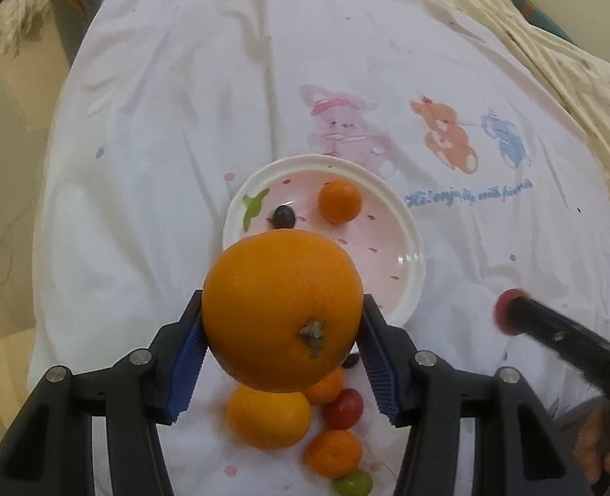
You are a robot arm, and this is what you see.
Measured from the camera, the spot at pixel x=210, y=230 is 26.3 cm away.
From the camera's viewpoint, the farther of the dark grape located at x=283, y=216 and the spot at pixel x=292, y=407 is the dark grape located at x=283, y=216.
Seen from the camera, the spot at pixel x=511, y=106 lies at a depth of 48.8 cm.
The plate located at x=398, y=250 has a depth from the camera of 31.0 cm.
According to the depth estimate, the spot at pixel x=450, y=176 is 36.2 cm from the camera.
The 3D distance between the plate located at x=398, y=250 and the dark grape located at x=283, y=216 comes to 12.6 cm.
